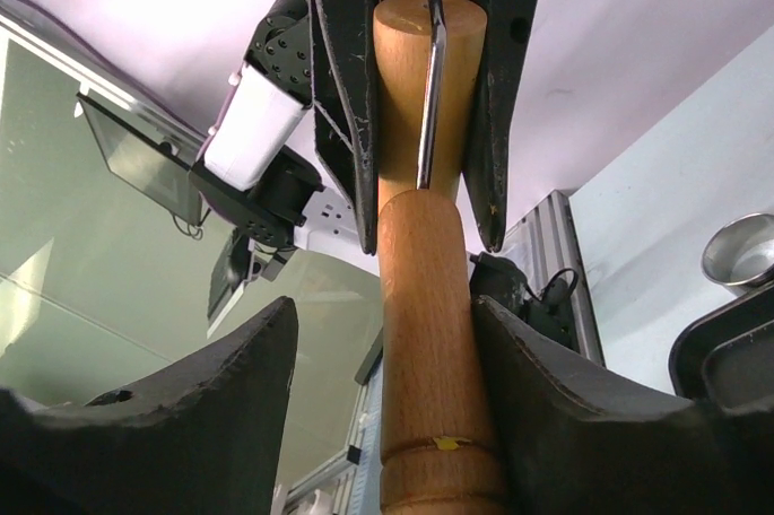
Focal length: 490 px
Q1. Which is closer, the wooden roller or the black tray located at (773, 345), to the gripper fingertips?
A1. the wooden roller

